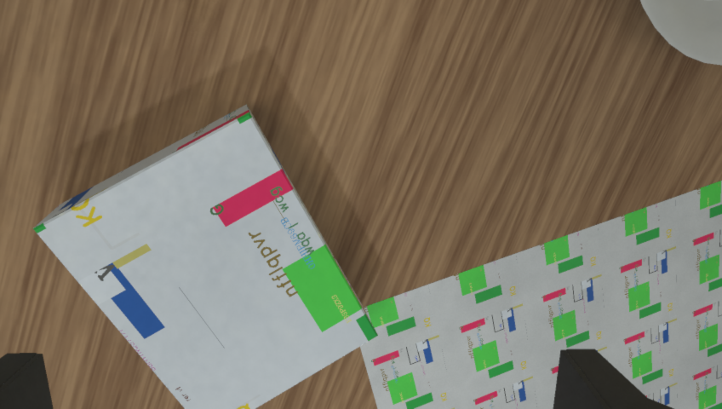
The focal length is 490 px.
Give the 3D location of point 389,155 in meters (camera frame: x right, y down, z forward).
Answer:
(0.014, -0.024, 0.238)

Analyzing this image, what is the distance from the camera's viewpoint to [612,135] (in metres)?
0.267

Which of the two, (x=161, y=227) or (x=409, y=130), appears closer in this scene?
(x=161, y=227)

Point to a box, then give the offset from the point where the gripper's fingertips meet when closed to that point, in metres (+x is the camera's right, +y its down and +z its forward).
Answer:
(212, 268), offset (-0.048, -0.016, 0.093)

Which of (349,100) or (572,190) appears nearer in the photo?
(349,100)

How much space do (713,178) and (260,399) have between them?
11.27 inches

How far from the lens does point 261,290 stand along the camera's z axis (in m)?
0.206

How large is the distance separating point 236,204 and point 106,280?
0.057 m

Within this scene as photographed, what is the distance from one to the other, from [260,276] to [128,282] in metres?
0.050

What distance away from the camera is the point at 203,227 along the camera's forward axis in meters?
0.192

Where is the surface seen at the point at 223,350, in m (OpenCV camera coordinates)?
(-0.059, 0.062, 0.209)

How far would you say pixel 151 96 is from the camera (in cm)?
20.4

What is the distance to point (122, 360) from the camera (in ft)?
0.766

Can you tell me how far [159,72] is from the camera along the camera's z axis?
202mm

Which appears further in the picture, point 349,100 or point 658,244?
point 658,244

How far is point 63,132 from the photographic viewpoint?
0.200 metres

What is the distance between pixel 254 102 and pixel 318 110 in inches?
1.11

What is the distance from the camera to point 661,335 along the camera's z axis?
1.052 feet
